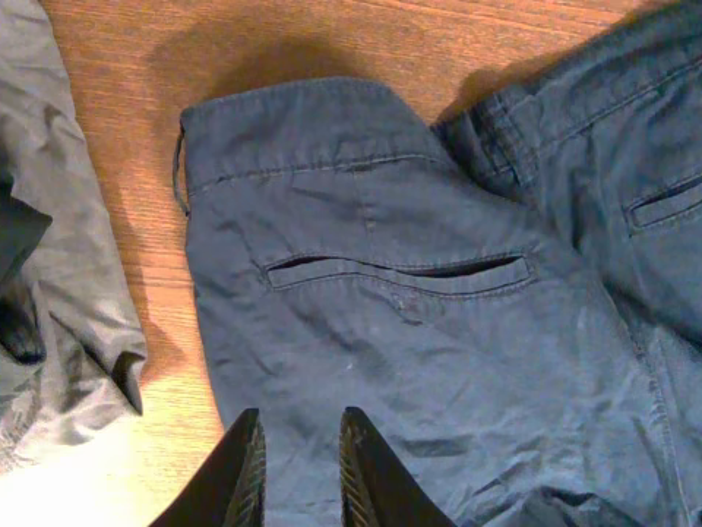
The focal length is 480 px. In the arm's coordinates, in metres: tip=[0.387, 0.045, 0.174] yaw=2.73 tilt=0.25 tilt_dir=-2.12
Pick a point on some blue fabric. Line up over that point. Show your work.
Blue fabric: at (489, 278)
Spot straight below the gripper: (294, 263)
Offset right in the picture ~ 0.091 m
Offset up in the picture ~ 0.002 m
Picture right, in the arm's axes = (cos(yaw), sin(yaw)) = (cos(2.73), sin(2.73)) = (-0.916, 0.400)
Picture up, in the arm's axes = (-sin(yaw), cos(yaw)) = (-0.400, -0.916)
Move = offset right * picture right + offset up * picture up = 0.091 * (-0.916, 0.400) + 0.002 * (-0.400, -0.916) = (-0.084, 0.035) m
Goal = tip + move = (0.387, 0.045) + (-0.084, 0.035) = (0.303, 0.080) m
Distance to move = sqrt((-0.084)**2 + 0.035**2) = 0.091 m
Already lined up (within 0.02 m)? 0.091 >= 0.02, so no
